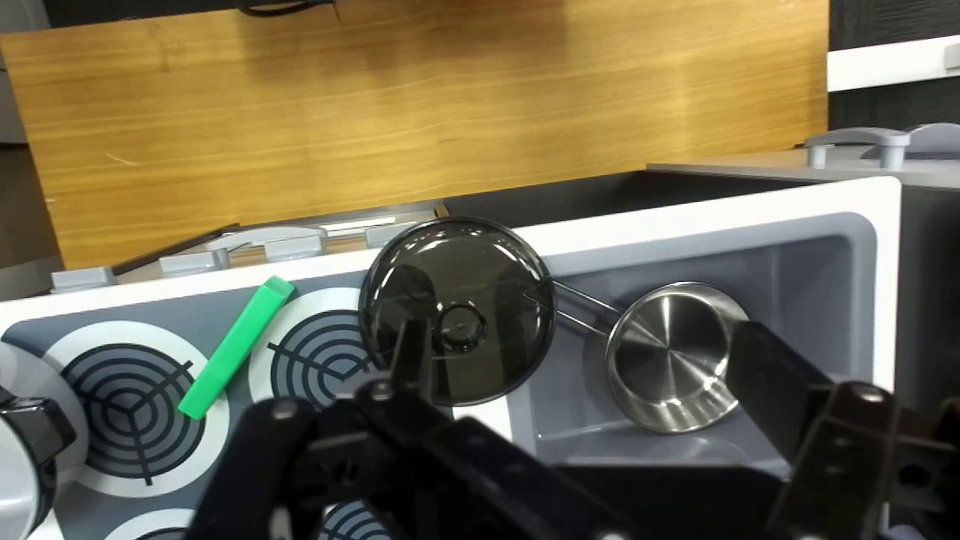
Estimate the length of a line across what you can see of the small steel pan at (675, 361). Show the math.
Physical span ≈ 11.0 cm
Edge pixels: (650, 429), (651, 292)
Span in pixels = √((651 − 650)² + (429 − 292)²) = 137 px
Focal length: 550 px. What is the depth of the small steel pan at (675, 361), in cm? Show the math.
Depth = focal length × physical span / span in pixels = 550 × 11.0 / 137 = 44.2 cm
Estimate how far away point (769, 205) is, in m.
0.353
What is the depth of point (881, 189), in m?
0.361
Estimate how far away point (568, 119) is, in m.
0.853
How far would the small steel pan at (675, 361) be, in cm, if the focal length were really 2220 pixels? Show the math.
Depth = focal length × physical span / span in pixels = 2220 × 11.0 / 137 = 178.2 cm
